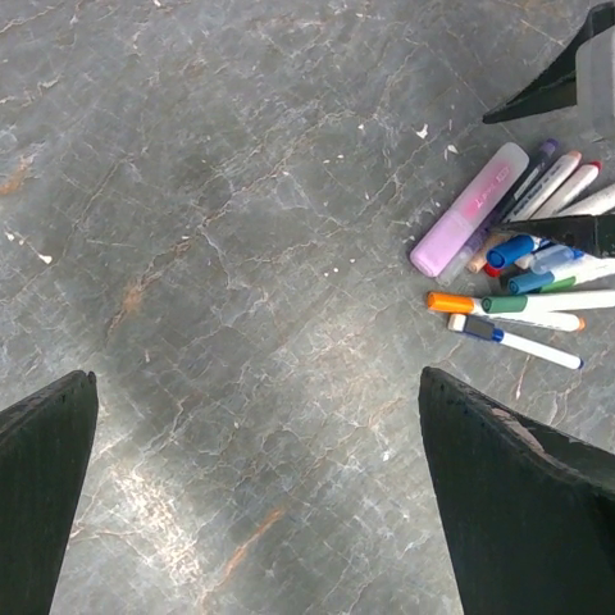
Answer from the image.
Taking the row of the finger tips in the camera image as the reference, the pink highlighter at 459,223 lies above it.
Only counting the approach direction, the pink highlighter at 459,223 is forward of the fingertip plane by 7.9 inches.
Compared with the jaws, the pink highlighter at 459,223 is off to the right.
